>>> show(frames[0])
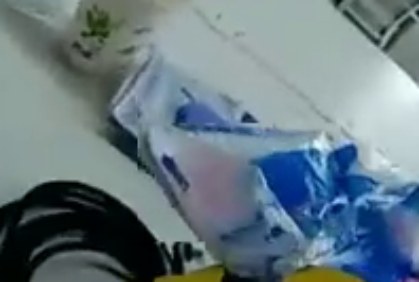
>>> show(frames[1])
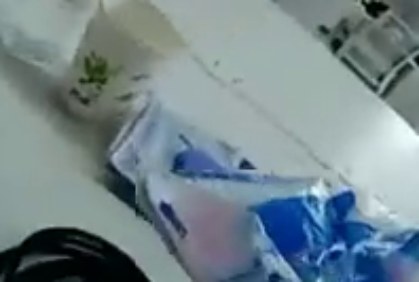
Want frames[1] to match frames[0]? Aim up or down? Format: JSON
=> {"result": "down"}
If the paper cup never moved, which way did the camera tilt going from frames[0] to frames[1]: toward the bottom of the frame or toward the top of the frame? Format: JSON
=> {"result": "toward the top of the frame"}
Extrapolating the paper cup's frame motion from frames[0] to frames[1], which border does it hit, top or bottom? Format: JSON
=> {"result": "bottom"}
